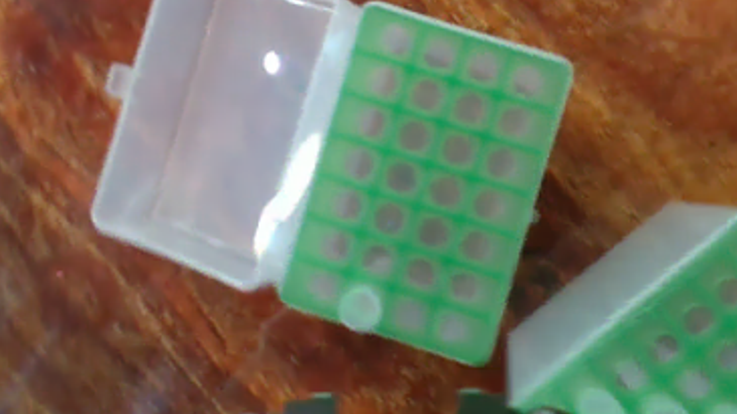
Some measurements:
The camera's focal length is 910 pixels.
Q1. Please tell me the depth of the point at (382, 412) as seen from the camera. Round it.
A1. Looking through the camera, the point at (382, 412) is about 50 cm away.

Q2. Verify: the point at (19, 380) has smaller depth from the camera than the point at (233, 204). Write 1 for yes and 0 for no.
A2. 0

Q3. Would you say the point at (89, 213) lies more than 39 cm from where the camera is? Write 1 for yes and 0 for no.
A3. 1

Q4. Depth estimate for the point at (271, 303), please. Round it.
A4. In this image, the depth of the point at (271, 303) is roughly 50 cm.

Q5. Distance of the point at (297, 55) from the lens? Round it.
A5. The point at (297, 55) is at a depth of 43 cm.

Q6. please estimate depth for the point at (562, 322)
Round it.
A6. The depth of the point at (562, 322) is 42 cm.

